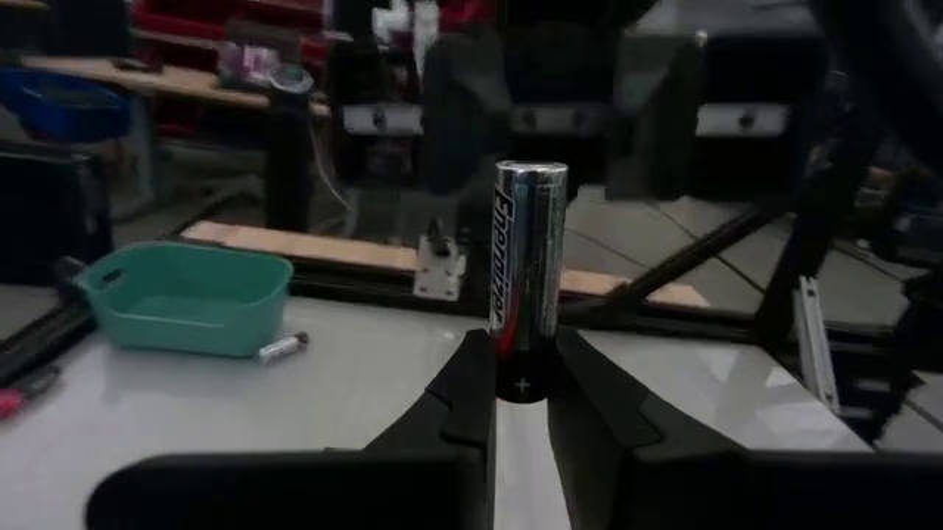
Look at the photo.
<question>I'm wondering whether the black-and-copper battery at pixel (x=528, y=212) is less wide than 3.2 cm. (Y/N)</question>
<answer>Y</answer>
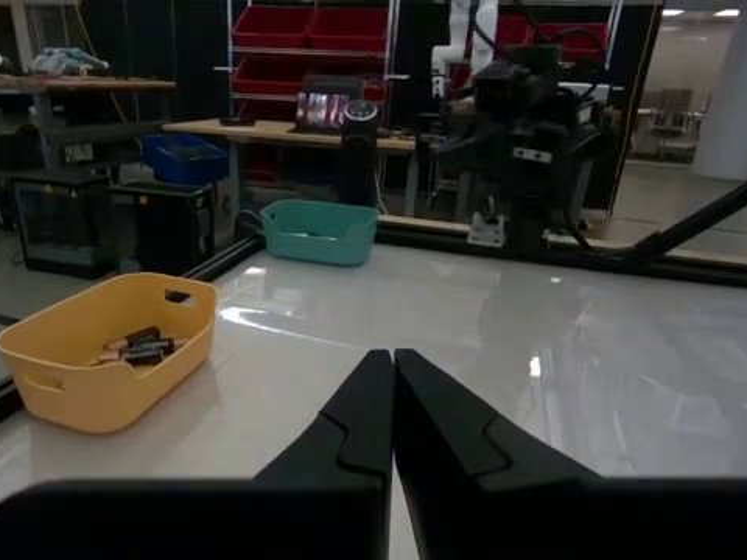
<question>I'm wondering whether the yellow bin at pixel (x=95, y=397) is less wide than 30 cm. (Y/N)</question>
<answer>Y</answer>
